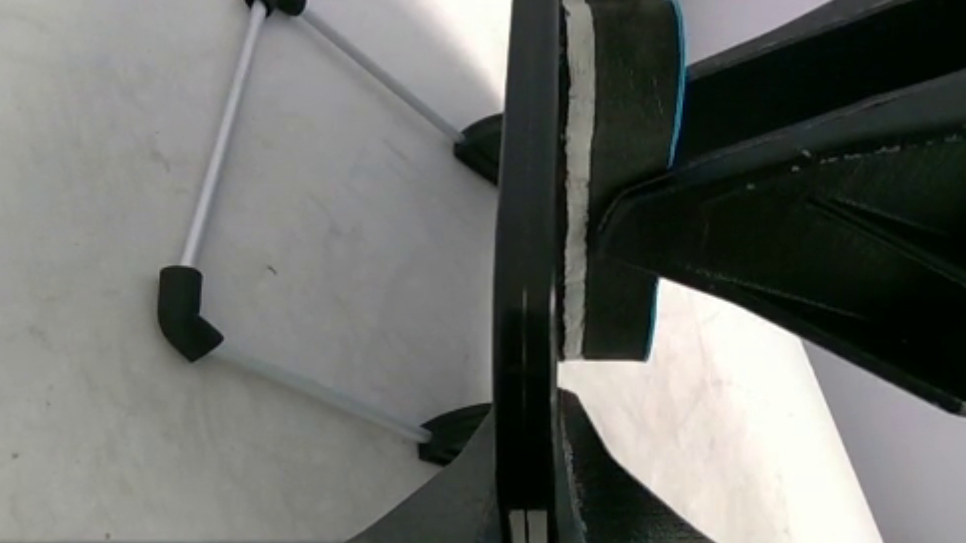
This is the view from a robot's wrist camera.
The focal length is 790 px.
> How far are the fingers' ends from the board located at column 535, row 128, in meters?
0.072 meters
